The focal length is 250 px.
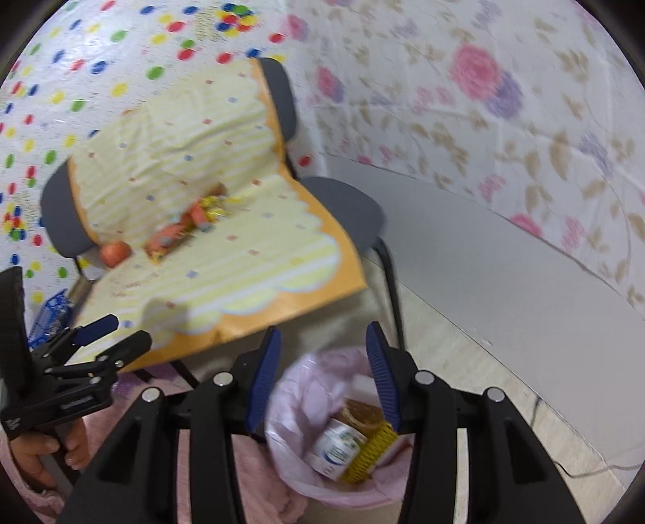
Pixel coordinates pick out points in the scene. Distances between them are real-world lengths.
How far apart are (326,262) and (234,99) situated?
471 mm

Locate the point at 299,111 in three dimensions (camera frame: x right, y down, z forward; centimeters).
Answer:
(-8.0, -57.4, 75.0)

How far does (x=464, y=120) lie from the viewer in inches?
13.85

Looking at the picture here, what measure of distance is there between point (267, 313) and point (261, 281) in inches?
1.55

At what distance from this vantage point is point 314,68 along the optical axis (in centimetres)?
60.8

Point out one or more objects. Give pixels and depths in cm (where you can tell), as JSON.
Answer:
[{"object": "pink-lined bin", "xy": [298, 375], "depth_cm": 39.3}, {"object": "blue packet", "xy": [53, 315]}, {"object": "white packet", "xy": [337, 448], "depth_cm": 36.1}, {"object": "wrappers", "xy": [190, 226], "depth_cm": 44.7}, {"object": "yellow mesh", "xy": [373, 448]}]

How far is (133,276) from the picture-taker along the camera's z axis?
1.220ft

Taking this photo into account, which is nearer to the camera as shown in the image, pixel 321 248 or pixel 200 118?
pixel 321 248

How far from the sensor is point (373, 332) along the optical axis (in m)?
0.11

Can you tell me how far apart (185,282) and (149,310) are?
0.240ft

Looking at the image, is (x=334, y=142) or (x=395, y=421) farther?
(x=334, y=142)

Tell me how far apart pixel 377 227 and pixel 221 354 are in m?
0.70

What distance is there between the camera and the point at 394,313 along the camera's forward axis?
434 mm

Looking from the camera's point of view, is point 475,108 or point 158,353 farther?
point 475,108

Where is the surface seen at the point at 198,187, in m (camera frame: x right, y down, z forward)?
(-0.300, -0.206, 0.530)

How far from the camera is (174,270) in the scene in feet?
1.17

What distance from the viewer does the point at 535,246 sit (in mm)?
343

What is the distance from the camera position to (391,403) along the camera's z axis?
2.85 inches
